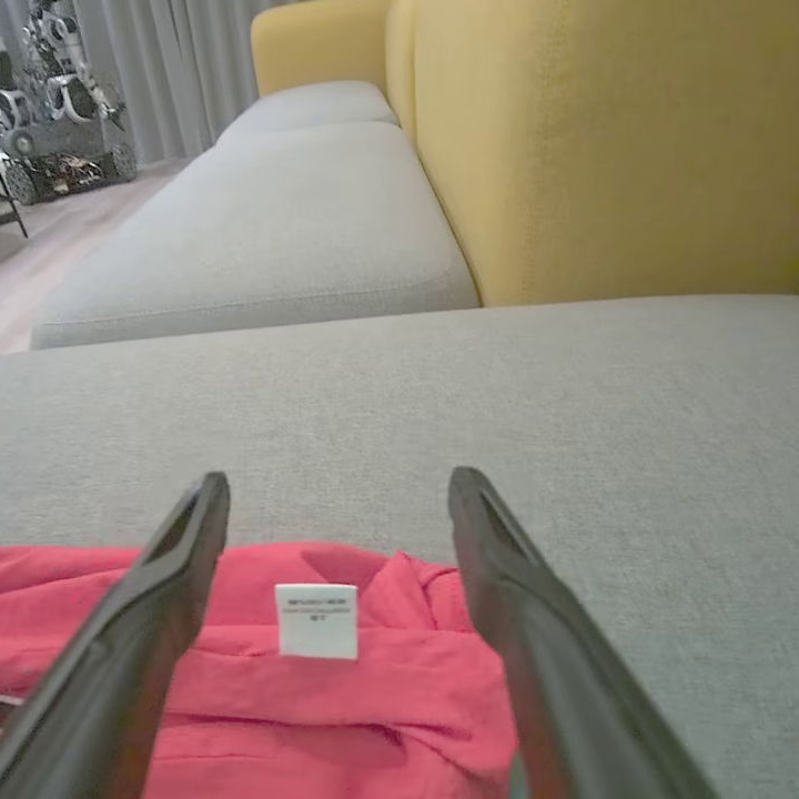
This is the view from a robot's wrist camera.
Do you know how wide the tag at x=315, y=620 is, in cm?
approximately 2.6 centimeters
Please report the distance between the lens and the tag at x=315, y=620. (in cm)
approximately 18.4 centimeters
